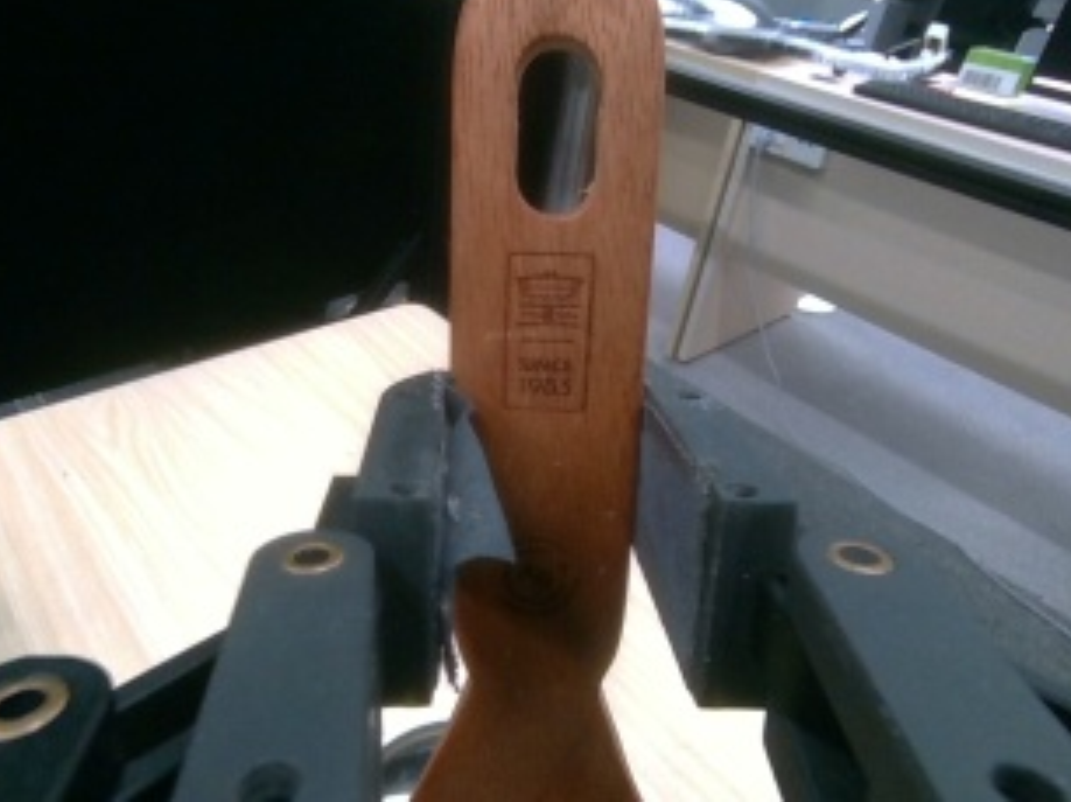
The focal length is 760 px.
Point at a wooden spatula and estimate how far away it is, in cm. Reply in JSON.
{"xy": [547, 299], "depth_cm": 9.1}
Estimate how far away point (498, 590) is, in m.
0.096
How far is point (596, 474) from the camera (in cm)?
9.4
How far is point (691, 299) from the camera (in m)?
1.807
